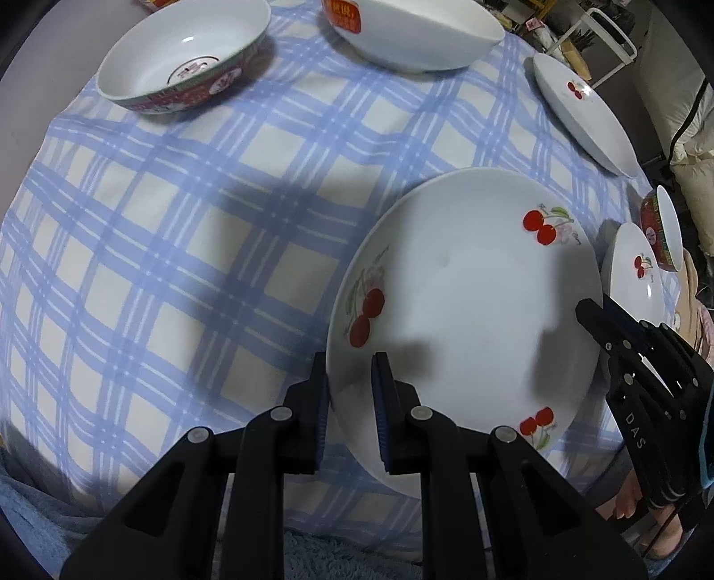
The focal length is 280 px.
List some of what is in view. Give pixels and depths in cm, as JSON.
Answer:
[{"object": "blue plaid tablecloth", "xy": [178, 267], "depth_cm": 12.3}]

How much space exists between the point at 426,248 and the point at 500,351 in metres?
0.081

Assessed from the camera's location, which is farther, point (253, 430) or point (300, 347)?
point (300, 347)

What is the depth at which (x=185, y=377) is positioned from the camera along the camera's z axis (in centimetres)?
11.9

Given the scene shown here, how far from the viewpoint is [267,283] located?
130 mm

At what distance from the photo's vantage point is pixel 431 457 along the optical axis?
59 millimetres

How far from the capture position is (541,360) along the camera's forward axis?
0.496 ft

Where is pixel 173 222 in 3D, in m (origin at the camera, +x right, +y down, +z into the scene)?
(-0.097, -0.037, 0.123)

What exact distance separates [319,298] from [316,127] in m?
0.099

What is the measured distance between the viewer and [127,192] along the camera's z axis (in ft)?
0.383

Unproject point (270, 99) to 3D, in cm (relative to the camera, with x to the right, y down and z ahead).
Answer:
(-5.1, -11.7, 13.3)

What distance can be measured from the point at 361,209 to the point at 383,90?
93 mm

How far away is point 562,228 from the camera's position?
0.437 ft

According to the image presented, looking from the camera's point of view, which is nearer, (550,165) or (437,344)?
(437,344)

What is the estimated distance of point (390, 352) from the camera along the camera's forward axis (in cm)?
13.7

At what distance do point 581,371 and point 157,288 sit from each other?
27.0 centimetres

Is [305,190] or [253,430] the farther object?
[305,190]

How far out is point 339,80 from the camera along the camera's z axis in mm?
143
